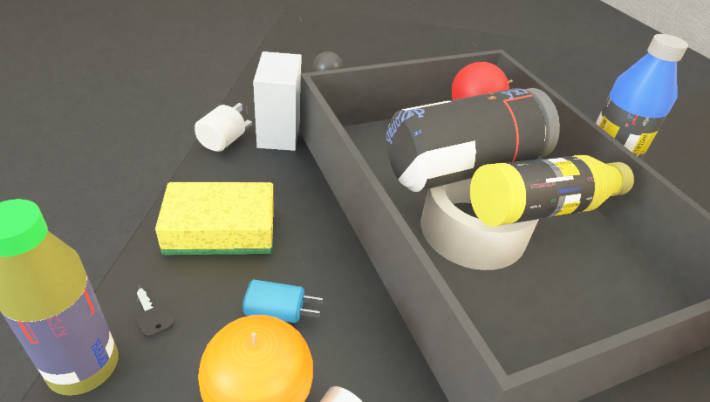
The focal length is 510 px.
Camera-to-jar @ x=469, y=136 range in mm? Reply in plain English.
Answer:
The jar @ x=469, y=136 has a depth from the camera of 421 millimetres.
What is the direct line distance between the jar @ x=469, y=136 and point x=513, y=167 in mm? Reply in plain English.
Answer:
Going straight from the jar @ x=469, y=136 to point x=513, y=167 covers 44 millimetres.
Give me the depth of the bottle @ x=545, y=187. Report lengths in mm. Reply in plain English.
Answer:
From where the picture was taken, the bottle @ x=545, y=187 is about 402 millimetres away.
